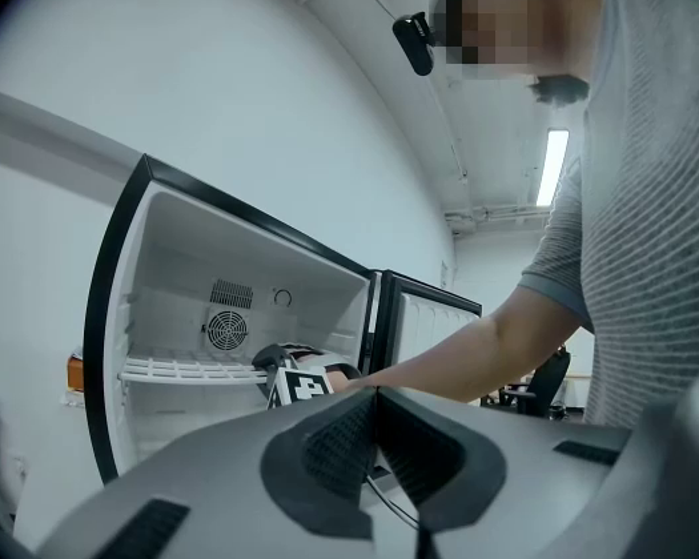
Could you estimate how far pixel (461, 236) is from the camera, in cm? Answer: 329.8 cm
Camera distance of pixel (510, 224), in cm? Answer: 271.0 cm
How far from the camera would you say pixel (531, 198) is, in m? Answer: 2.120 m
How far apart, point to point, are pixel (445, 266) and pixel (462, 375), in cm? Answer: 295.3 cm
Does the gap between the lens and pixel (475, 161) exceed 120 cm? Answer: yes
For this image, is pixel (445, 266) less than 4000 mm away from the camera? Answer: yes
